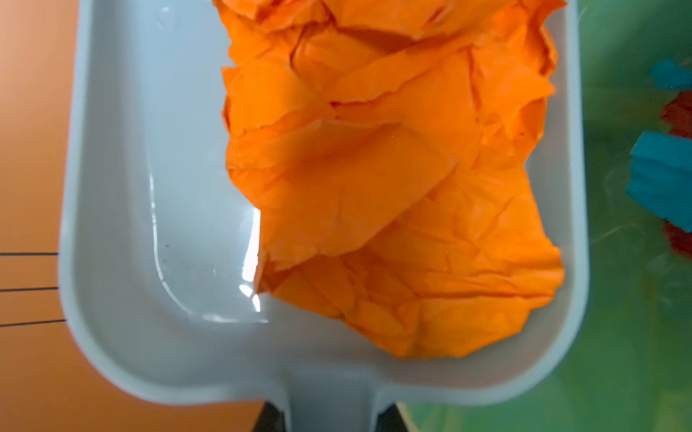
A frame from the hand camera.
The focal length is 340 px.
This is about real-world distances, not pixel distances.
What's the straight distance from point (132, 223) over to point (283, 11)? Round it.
I'd say 0.07 meters.

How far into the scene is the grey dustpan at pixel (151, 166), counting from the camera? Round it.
Depth: 0.10 meters.

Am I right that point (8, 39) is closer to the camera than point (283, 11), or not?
No

